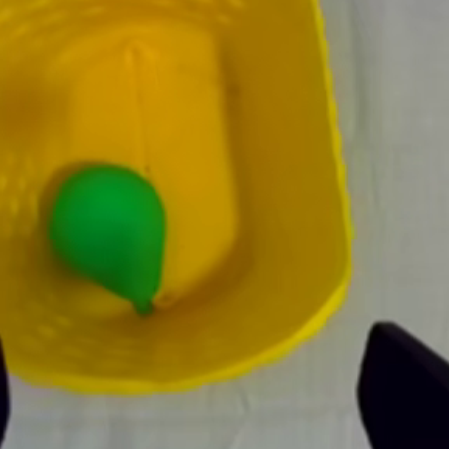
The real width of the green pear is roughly 3.1 inches.
